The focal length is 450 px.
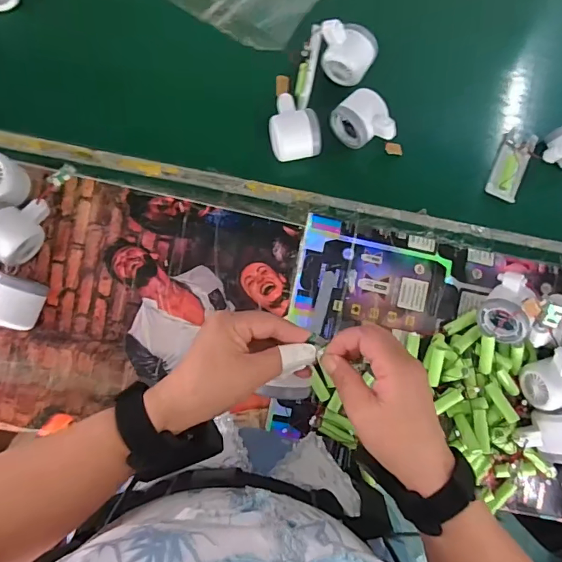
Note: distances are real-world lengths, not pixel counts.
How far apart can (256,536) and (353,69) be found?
55.5cm

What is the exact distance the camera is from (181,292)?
22.01 inches

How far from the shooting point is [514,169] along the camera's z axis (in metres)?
0.608

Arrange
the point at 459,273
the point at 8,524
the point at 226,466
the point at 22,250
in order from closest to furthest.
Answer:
the point at 8,524 → the point at 226,466 → the point at 22,250 → the point at 459,273

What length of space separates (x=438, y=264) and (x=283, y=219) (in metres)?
0.210

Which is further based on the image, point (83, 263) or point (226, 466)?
point (83, 263)

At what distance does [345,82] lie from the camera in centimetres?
59.8

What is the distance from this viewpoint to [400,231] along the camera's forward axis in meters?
0.584

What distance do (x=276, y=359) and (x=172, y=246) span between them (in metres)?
0.283

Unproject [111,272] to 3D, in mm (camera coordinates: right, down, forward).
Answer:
(-211, -10, 556)

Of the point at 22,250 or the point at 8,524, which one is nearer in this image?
the point at 8,524

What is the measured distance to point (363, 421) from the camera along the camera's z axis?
0.316 metres

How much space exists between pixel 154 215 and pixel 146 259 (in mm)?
56

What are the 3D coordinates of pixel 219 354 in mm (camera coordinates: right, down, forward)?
(-44, 54, 325)

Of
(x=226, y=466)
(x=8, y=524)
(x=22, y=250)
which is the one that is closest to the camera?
(x=8, y=524)

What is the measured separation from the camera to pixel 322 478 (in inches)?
16.27

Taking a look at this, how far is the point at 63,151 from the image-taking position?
0.573m

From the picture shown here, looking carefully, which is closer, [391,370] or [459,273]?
[391,370]

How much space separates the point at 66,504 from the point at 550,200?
784 mm

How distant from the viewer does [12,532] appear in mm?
279

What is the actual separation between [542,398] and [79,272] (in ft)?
1.893

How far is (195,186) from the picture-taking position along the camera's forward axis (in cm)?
57.8

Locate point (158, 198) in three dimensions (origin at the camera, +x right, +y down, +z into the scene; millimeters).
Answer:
(-156, -104, 567)
